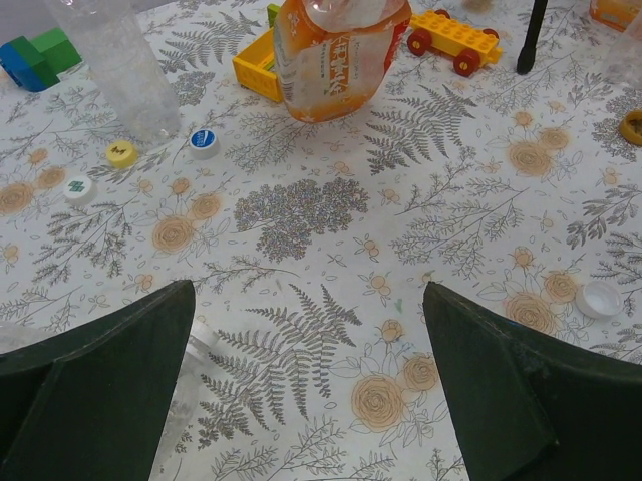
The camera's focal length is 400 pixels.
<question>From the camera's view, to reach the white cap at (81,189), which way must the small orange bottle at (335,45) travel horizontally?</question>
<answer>left</answer>
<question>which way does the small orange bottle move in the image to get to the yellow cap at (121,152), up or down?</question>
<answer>down</answer>
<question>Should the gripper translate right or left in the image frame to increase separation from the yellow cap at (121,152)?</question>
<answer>right</answer>
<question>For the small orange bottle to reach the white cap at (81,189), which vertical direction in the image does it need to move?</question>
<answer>down</answer>
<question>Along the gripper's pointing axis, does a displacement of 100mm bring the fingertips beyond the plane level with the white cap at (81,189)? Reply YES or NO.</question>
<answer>NO</answer>
